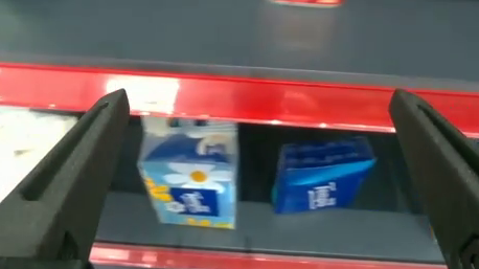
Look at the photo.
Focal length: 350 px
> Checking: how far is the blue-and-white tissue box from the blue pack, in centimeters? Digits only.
21.3
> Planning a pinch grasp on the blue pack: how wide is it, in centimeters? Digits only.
16.0
